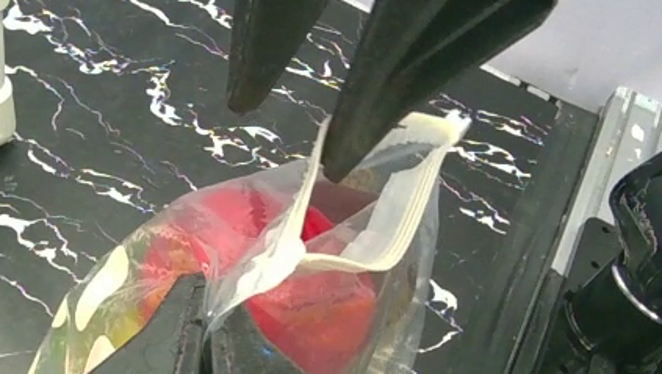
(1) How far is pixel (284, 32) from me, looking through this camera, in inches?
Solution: about 8.2 in
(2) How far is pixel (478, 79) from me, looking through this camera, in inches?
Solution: about 25.6 in
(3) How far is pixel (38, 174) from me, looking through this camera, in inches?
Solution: about 17.1 in
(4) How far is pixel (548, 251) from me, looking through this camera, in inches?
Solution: about 21.0 in
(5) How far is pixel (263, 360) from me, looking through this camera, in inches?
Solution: about 3.8 in
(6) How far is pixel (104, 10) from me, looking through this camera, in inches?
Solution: about 22.4 in
